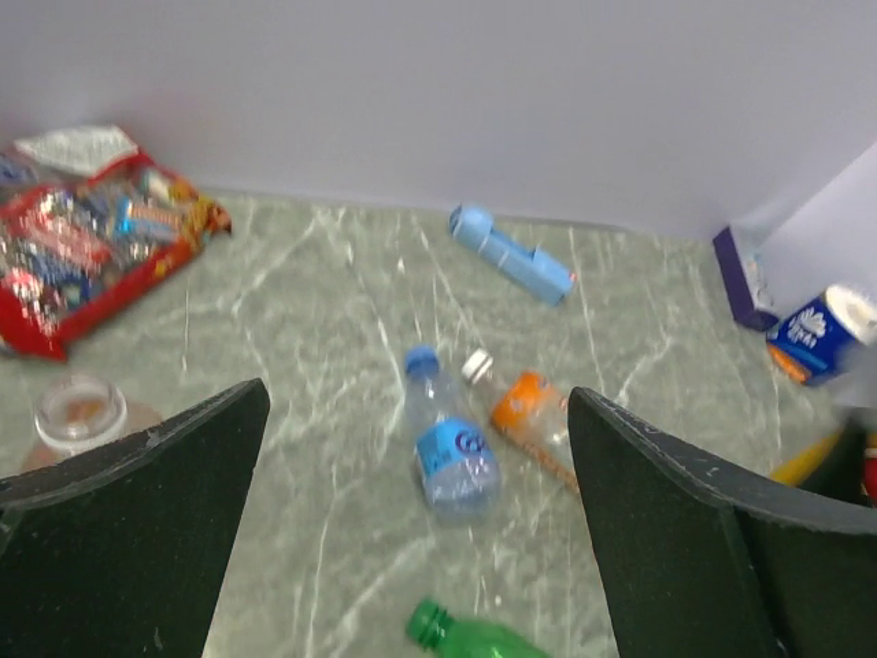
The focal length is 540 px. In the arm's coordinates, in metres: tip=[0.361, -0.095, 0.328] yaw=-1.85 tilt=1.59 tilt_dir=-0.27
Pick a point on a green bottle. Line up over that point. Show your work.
Green bottle: at (452, 638)
Spot straight below the gripper: (284, 630)
Offset right in the picture ≈ 0.116 m
Offset up in the picture ≈ 0.000 m
Picture right, in the arm's axes = (cos(yaw), sin(yaw)) = (cos(-1.85), sin(-1.85)) = (-0.276, -0.961)
Picture up, in the arm's axes = (-sin(yaw), cos(yaw)) = (0.961, -0.276)
Move = offset right × picture right + offset up × picture up = 0.116 × (-0.276, -0.961) + 0.000 × (0.961, -0.276) = (-0.032, -0.111) m
Goal = tip + move = (0.361, -0.095) + (-0.032, -0.111) = (0.329, -0.206) m
Length of the move = √((-0.032)² + (-0.111)²) = 0.116 m
Already lined up (within 0.02 m)? 0.116 ≥ 0.02, so no
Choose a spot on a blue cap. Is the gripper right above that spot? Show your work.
Blue cap: at (421, 359)
Spot straight below the gripper: (284, 630)
Offset right in the picture ≈ 0.080 m
Offset up in the picture ≈ 0.229 m
Picture right, in the arm's axes = (cos(yaw), sin(yaw)) = (cos(-1.85), sin(-1.85)) = (-0.276, -0.961)
Picture up, in the arm's axes = (-sin(yaw), cos(yaw)) = (0.961, -0.276)
Move = offset right × picture right + offset up × picture up = 0.080 × (-0.276, -0.961) + 0.229 × (0.961, -0.276) = (0.198, -0.140) m
Goal = tip + move = (0.361, -0.095) + (0.198, -0.140) = (0.559, -0.235) m
Length of the move = √(0.198² + (-0.140)²) = 0.242 m
Lined up (within 0.02 m)? 0.242 ≥ 0.02, so no
